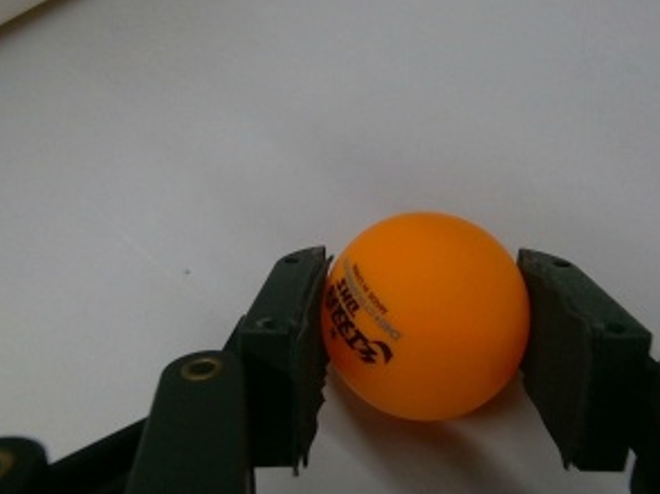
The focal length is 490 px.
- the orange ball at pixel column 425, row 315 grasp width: 0.03 metres
